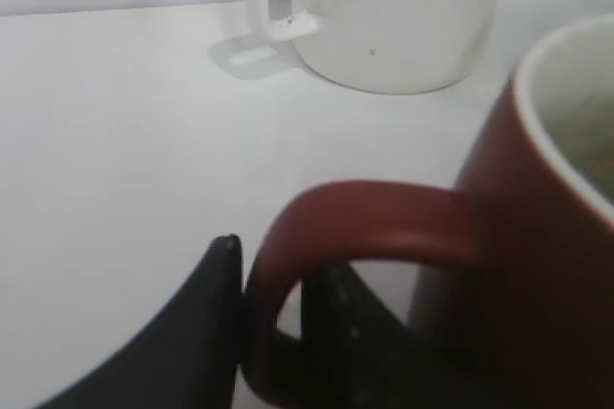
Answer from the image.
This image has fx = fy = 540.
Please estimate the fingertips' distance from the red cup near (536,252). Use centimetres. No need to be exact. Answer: Estimated at 6 centimetres.
